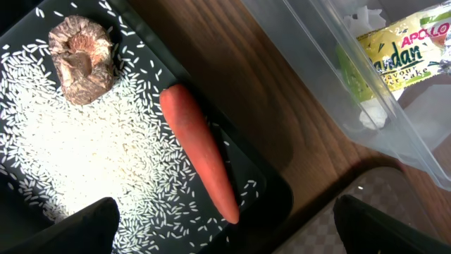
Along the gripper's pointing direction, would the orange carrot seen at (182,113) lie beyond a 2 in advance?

yes

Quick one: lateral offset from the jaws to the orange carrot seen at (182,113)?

Probably 3.5 cm left.

